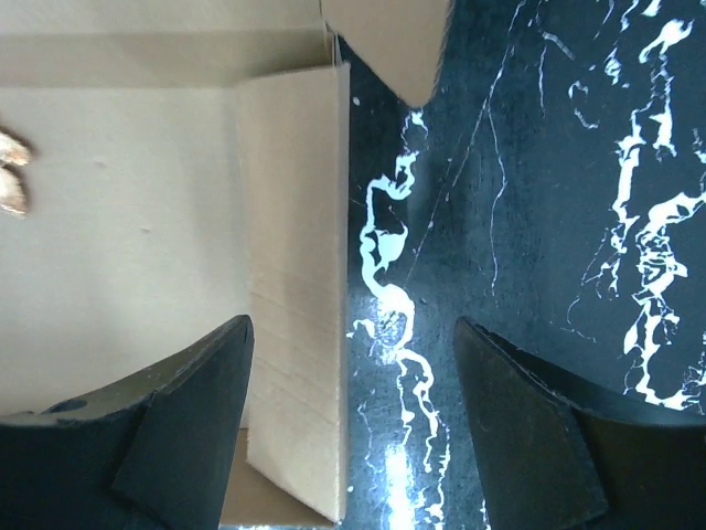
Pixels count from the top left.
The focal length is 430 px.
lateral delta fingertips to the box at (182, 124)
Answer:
7.6 centimeters left
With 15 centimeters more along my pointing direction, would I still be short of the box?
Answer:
No
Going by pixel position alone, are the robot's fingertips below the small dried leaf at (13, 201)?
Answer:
Yes
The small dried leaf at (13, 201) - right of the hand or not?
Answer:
No
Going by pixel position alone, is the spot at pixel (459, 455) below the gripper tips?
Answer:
Yes
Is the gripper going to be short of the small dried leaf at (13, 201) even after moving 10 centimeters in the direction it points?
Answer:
No
